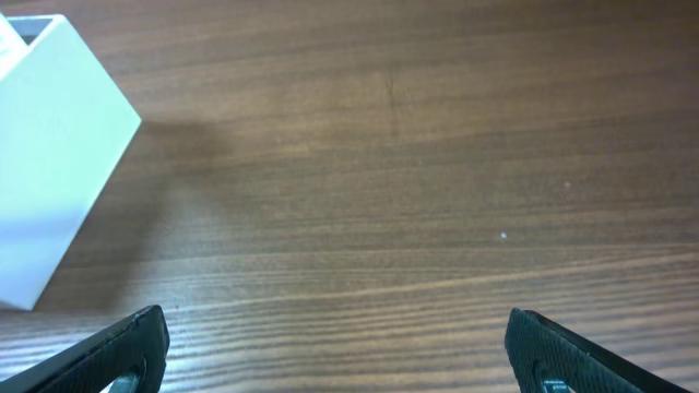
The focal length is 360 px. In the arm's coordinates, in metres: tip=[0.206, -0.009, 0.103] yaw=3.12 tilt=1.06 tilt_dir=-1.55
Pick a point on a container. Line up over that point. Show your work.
Container: at (49, 164)
Where the gripper would land: (362, 388)
Gap right in the image ≈ -0.215 m
Gap up in the image ≈ 0.132 m
Image right, in the arm's axes = (cos(yaw), sin(yaw)) = (cos(3.12), sin(3.12)) = (-1.000, 0.022)
Image up, in the arm's axes = (-sin(yaw), cos(yaw)) = (-0.022, -1.000)
Move = gap right × image right + gap up × image up = -0.215 × (-1.000, 0.022) + 0.132 × (-0.022, -1.000) = (0.212, -0.137) m
Target = tip + move = (0.206, -0.009) + (0.212, -0.137) = (0.418, -0.146) m
Distance to move = √(0.212² + (-0.137)²) = 0.252 m
Lined up before the move (within 0.02 m)? 0.252 ≥ 0.02, so no
